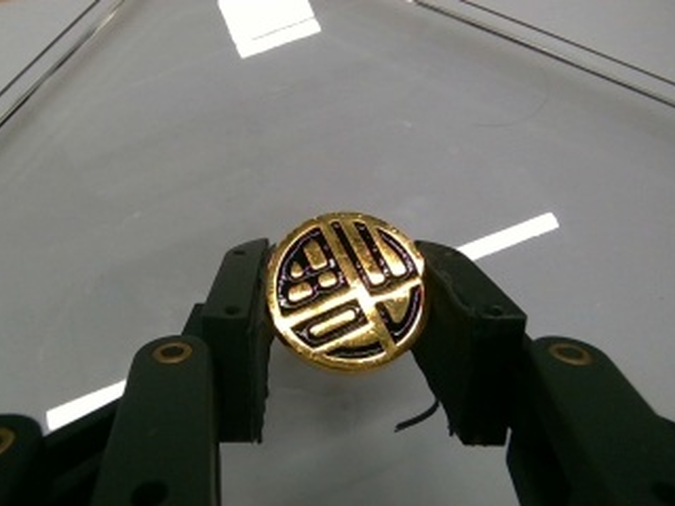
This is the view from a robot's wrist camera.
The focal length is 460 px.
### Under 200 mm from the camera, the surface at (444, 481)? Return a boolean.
true

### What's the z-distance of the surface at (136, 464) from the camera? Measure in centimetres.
4.8

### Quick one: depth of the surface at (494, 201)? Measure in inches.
6.1

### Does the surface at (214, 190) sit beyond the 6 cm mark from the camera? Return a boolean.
true

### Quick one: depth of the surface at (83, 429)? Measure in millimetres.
61

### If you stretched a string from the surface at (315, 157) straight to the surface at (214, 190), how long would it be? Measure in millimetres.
36

